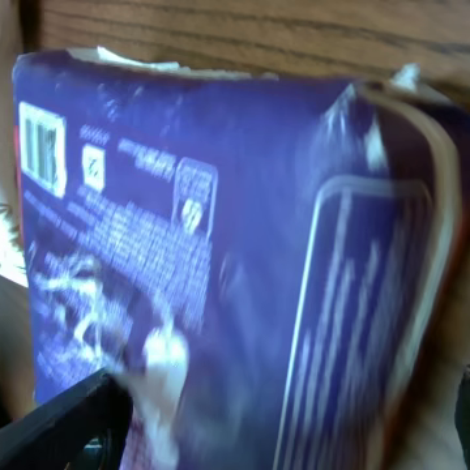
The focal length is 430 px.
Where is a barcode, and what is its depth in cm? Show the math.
Pixel: (41, 123)
Opposite edges: (41, 109), (41, 186)
Size in the image = 186 - 109 = 77 px
Physical size ~ 2.0 cm
Depth = focal length * physical size / size in the image = 430 * 2.0 / 77 = 11.2 cm
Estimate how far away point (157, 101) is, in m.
0.08
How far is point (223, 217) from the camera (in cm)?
7.4
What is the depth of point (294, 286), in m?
0.07
